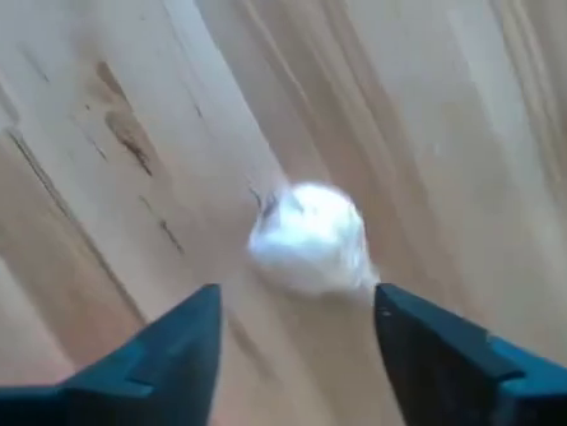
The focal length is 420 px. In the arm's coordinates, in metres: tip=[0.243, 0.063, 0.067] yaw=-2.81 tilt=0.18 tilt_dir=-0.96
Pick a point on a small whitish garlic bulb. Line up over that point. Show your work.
Small whitish garlic bulb: pixel (307, 250)
Spot straight below the gripper: (302, 264)
Error right in the image ≈ 0.002 m
Error up in the image ≈ 0.005 m
Image right, in the arm's axes = (cos(yaw), sin(yaw)) = (cos(-2.81), sin(-2.81)) = (-0.946, -0.326)
Image up, in the arm's axes = (-sin(yaw), cos(yaw)) = (0.326, -0.946)
Move = error right × image right + error up × image up = 0.002 × (-0.946, -0.326) + 0.005 × (0.326, -0.946) = (0.000, -0.005) m
Goal = tip + move = (0.243, 0.063) + (0.000, -0.005) = (0.243, 0.058) m
Distance to move = √(0.000² + (-0.005)²) = 0.005 m
Lined up before moving (within 0.02 m)? 0.005 < 0.02, so yes
